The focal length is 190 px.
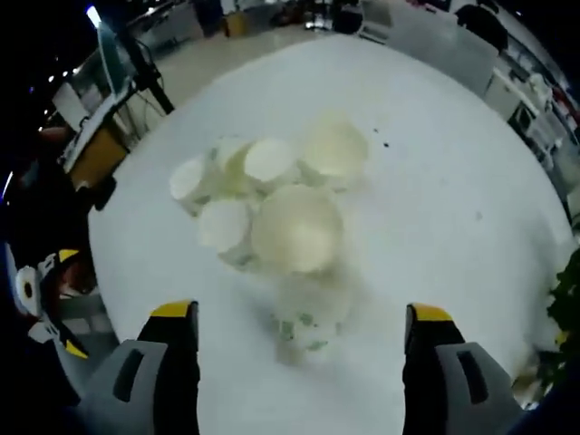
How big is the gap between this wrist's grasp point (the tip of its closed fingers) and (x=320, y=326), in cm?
3.1

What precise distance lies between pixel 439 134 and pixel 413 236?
24.0 centimetres

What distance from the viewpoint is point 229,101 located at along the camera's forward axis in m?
0.351

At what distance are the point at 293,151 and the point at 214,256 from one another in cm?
16.0

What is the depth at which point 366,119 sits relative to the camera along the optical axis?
0.966 ft

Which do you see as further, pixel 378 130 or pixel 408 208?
pixel 378 130

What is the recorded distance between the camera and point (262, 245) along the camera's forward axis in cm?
14.4

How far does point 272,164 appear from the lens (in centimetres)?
17.0

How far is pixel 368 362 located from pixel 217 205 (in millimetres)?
233

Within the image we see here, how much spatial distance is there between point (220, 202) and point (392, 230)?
0.649 feet

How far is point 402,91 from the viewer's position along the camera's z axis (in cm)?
33.3

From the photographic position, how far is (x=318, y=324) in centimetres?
13.7

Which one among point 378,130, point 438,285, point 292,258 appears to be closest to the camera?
point 292,258

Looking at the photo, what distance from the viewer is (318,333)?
0.135 meters

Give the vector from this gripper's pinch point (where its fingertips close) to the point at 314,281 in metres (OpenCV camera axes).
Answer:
(0.001, -0.006, 0.022)

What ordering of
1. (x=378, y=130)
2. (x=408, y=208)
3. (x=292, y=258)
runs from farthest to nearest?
1. (x=378, y=130)
2. (x=408, y=208)
3. (x=292, y=258)

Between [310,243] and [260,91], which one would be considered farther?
[260,91]

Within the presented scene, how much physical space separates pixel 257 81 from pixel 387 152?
358 millimetres

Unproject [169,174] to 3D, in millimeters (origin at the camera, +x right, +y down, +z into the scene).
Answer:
(-240, -86, 289)

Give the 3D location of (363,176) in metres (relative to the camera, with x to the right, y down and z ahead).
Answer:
(0.090, -0.062, 0.251)

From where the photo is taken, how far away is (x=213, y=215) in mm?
155

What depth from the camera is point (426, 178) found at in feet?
0.799

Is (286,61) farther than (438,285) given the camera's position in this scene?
Yes

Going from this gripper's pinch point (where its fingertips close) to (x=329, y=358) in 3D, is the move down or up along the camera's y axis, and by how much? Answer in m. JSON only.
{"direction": "down", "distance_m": 0.099}

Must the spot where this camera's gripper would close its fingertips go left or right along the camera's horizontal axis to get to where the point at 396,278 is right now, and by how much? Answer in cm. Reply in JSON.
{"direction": "right", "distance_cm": 10.3}

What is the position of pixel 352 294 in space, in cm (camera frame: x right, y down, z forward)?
(5.9, 8.3, 19.8)

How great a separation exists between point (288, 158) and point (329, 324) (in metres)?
0.150
